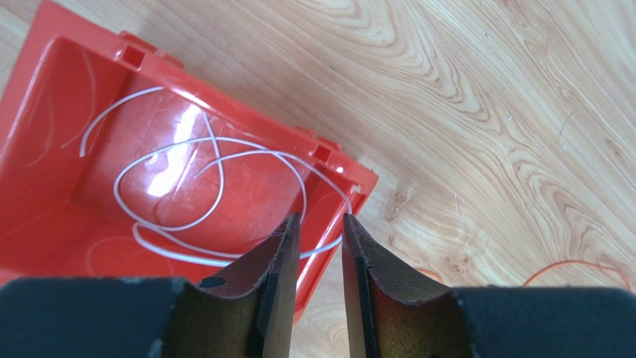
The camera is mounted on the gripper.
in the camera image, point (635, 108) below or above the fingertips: above
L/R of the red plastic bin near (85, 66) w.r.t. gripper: left
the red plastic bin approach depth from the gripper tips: 6 cm
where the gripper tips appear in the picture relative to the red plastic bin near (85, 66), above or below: below
